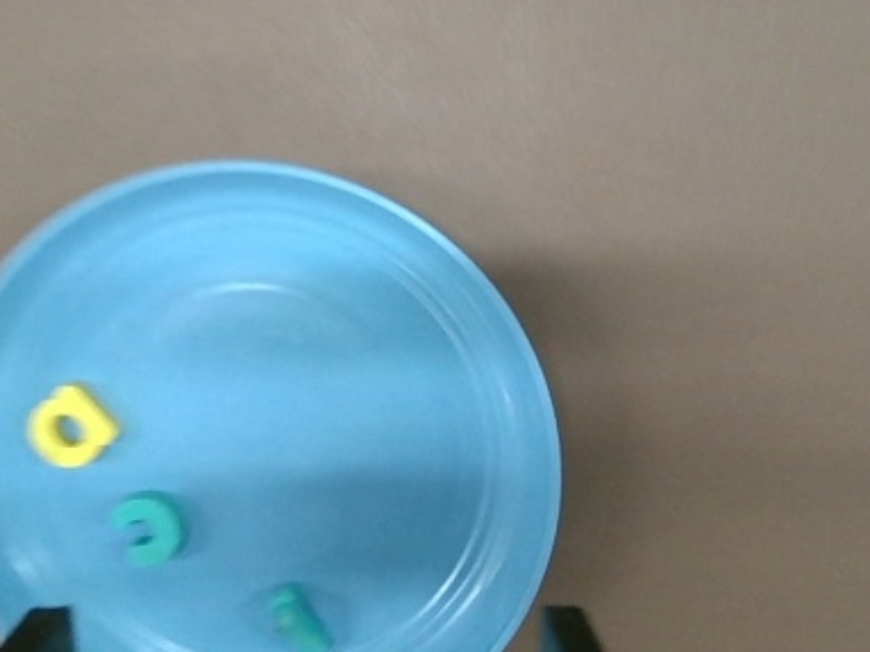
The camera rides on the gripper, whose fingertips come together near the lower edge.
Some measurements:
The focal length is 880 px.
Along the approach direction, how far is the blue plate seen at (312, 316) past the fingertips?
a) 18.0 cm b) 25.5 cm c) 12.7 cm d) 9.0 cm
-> c) 12.7 cm
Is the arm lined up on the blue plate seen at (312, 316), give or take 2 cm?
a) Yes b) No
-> b) No
